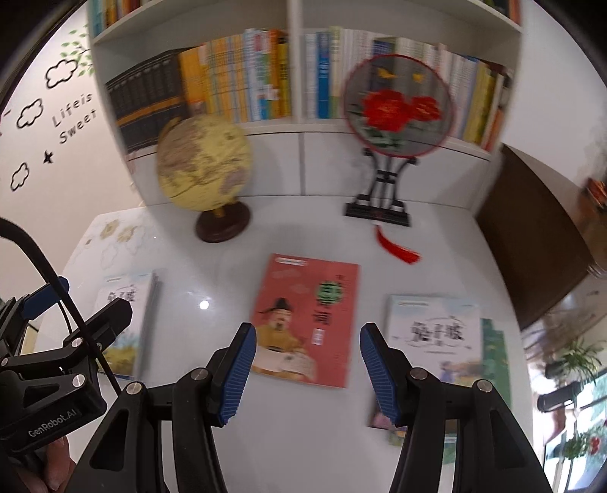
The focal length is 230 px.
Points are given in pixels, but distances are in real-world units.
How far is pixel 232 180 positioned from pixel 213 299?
0.212 meters

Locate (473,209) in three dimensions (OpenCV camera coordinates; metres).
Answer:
(0.488, -0.173, 0.540)

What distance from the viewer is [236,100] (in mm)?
402

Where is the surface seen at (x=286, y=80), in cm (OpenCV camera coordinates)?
(-4.1, -39.8, 37.6)

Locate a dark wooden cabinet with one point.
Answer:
[539,243]

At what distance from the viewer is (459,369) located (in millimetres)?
270

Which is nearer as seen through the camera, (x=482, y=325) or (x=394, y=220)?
(x=482, y=325)

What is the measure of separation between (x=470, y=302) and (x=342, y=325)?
0.742 feet

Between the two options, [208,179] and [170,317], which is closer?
[208,179]

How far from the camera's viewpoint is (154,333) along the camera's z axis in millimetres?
351

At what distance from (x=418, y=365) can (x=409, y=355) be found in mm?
22

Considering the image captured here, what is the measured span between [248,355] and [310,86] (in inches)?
19.88

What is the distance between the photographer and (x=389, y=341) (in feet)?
1.107

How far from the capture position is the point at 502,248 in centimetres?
43.4

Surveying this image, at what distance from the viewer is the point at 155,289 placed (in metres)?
0.408

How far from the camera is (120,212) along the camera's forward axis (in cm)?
58.0

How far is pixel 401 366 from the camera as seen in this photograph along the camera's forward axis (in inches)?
3.18

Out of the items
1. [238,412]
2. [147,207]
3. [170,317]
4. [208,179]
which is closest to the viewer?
[238,412]
